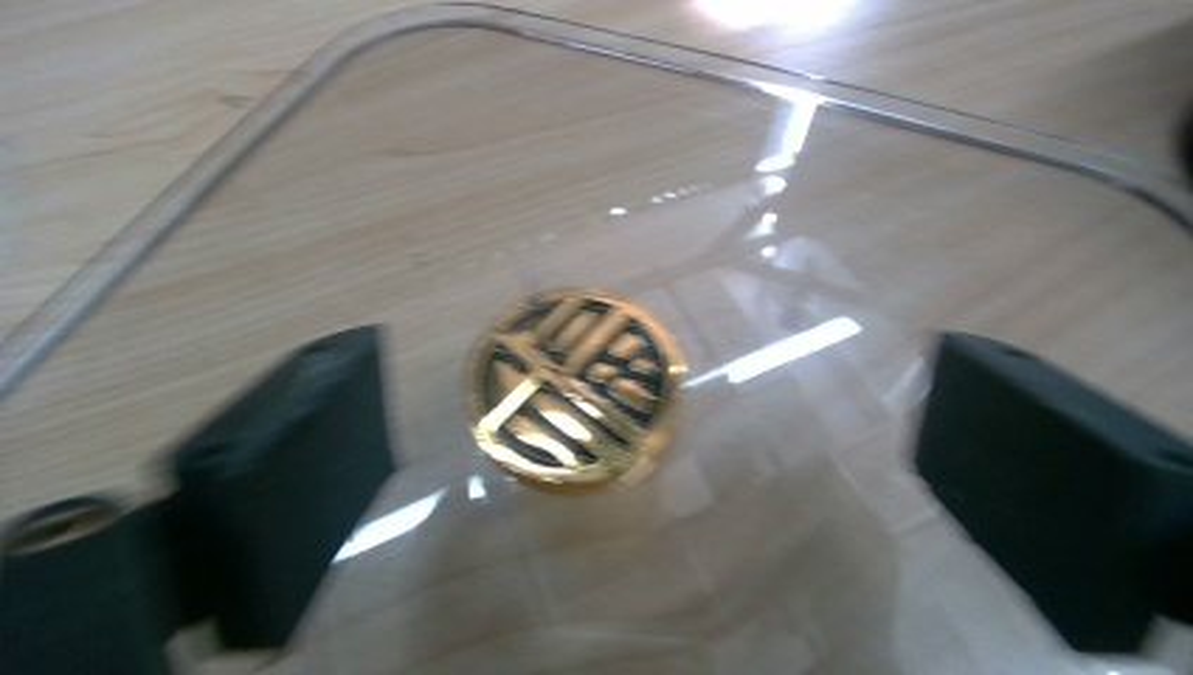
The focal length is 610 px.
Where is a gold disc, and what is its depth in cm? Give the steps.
Location: (578, 367)
Opposite edges: (471, 369), (672, 411)
Span in the image = sqrt((672 - 471)^2 + (411 - 369)^2) = 205 px
Physical span ≈ 3.1 cm
Depth = focal length * physical span / span in the image = 610 * 3.1 / 205 = 9.2 cm
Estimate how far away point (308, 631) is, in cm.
10.6
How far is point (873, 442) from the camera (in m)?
0.120
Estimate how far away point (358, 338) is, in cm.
8.8
